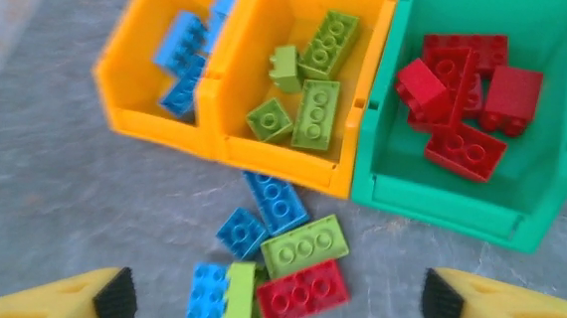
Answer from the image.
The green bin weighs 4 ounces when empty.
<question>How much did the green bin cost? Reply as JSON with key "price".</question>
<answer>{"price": "can't tell from the photo"}</answer>
<question>What's the actual width across the red brick at (300, 292)?</question>
<answer>about 31 millimetres</answer>
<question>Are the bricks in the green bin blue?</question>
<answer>No, they're red.</answer>
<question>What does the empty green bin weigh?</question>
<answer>4 ounces</answer>
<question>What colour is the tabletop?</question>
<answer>The tabletop is grey.</answer>
<question>How much length does the red brick at (300, 292) have?</question>
<answer>about 66 millimetres</answer>
